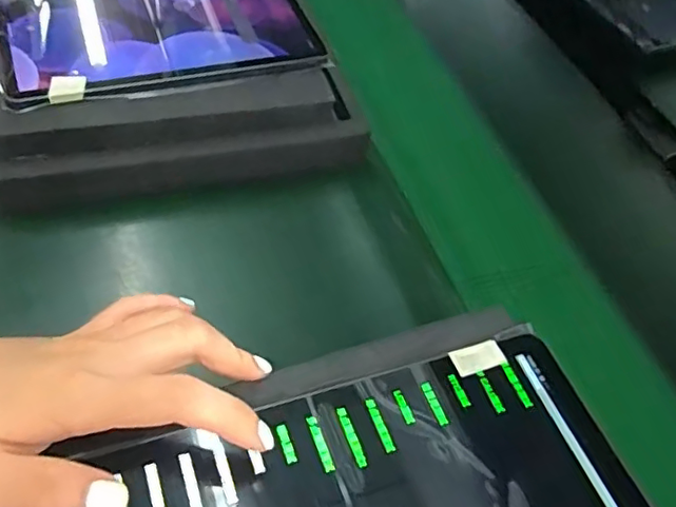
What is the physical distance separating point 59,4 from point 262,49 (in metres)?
0.17

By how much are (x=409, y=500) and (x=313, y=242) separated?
30.8 centimetres

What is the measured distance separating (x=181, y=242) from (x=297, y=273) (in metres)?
0.10

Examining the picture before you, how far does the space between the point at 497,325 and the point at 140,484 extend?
176 mm

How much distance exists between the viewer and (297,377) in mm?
274

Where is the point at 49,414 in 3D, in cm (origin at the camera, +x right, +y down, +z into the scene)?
(-9.7, 5.4, 20.0)

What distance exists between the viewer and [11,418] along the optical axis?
198mm

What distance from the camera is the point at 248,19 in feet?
1.68

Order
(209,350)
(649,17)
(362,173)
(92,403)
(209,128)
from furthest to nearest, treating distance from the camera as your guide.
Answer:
(649,17) > (362,173) > (209,128) > (209,350) > (92,403)

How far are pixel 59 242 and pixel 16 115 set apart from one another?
0.11m

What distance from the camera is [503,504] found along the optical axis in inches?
9.81

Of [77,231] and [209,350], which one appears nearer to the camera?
[209,350]

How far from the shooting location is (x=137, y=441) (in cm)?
23.6

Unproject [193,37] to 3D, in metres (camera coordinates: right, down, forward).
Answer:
(-0.118, -0.176, 0.487)

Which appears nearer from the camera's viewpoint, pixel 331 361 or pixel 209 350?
pixel 209 350

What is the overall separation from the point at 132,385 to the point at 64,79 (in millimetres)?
307

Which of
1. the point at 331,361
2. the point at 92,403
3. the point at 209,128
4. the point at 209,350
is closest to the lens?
the point at 92,403

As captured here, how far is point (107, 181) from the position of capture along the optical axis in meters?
0.45

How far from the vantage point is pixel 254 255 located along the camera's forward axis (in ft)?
1.73

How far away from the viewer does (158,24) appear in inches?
19.68

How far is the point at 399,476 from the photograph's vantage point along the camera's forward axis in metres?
0.25

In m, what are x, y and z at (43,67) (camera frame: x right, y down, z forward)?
(-0.220, -0.139, 0.437)

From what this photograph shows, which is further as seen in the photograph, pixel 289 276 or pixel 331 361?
pixel 289 276
